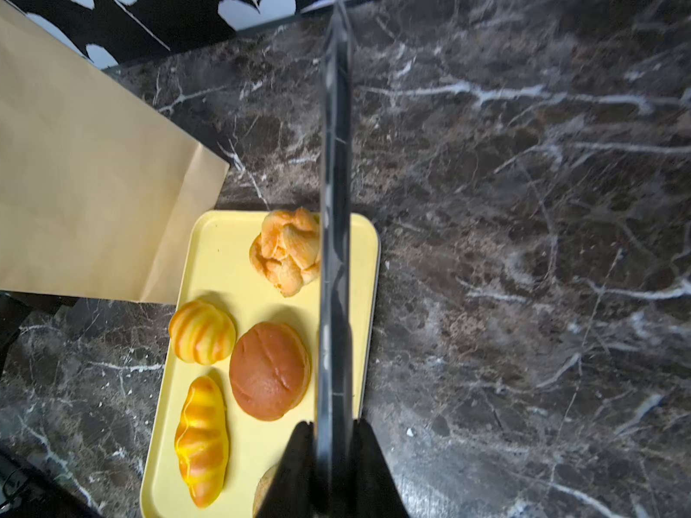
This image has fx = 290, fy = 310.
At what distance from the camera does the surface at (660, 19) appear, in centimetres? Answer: 27.7 centimetres
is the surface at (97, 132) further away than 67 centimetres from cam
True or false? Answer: False
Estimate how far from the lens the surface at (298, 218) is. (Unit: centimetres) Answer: 30.8 centimetres
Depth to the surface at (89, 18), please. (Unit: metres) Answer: 0.530 metres
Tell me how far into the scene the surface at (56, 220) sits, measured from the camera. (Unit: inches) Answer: 10.9 inches
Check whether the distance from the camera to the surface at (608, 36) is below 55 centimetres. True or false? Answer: True
